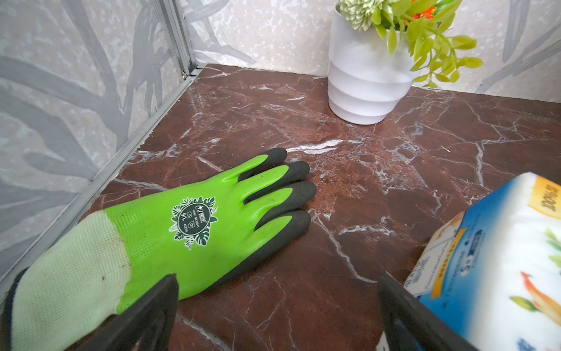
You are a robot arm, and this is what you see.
Which direction, right or left, would you tug the green glove located at (194, 225) to get it farther from the middle of the image?
Answer: left
If the image centre were the origin and the x-axis pointed left, would the pack located at (501, 273)'s x value be negative or positive?
Answer: negative
Is the gripper's right side, from the camera's view, the side facing the pack located at (501, 273)?
Answer: yes
